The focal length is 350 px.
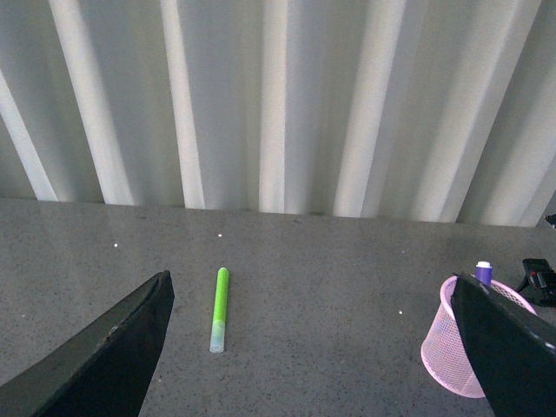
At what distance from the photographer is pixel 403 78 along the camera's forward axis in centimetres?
53.8

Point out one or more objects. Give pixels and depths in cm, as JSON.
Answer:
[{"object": "lime-green marker", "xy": [219, 310], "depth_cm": 44.1}]

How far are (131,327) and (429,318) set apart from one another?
0.464 metres

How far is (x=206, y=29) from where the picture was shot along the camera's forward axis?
1.653 feet

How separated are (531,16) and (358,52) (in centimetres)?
23.6

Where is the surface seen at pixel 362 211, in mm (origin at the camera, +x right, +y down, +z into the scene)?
(162, -4, 664)

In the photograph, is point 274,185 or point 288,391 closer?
point 288,391

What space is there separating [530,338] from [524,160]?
2.199ft

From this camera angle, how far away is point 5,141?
2.035ft

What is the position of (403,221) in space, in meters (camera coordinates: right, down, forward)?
(0.241, 0.014, 0.667)

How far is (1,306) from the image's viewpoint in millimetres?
446

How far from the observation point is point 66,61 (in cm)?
52.8

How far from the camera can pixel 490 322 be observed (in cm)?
8.3

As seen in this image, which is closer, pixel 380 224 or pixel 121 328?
pixel 121 328

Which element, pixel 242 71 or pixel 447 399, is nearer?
pixel 447 399

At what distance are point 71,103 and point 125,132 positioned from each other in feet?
0.346

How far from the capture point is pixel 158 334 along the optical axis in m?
0.091

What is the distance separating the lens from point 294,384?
37.2 cm
